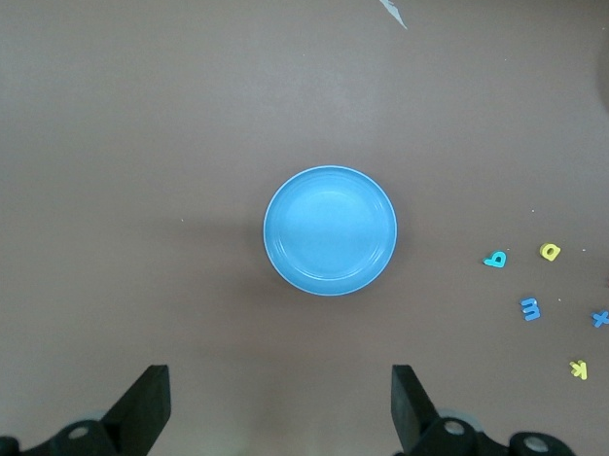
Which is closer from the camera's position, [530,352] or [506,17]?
[506,17]

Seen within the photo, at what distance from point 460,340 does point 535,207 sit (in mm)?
241

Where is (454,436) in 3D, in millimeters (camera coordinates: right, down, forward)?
(40, 56, 99)

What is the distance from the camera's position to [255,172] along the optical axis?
563 mm

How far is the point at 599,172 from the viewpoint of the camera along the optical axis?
563 mm

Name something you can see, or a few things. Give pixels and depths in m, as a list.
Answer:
- blue plate [329, 230]: 0.573 m

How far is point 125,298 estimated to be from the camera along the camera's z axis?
0.600m

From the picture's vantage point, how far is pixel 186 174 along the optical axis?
0.563 metres

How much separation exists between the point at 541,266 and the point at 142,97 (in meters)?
0.660

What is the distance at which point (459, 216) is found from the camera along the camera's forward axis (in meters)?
0.576

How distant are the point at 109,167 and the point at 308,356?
1.406 feet

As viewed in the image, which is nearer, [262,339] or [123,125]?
[123,125]

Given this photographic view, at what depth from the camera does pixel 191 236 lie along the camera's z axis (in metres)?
0.581

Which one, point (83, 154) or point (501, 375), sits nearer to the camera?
point (83, 154)

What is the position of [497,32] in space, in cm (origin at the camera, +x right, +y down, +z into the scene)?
(27.1, -27.5, 52.6)

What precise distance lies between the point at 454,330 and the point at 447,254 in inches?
5.12

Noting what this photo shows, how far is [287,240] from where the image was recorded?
574 millimetres

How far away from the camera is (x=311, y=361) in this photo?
0.621m
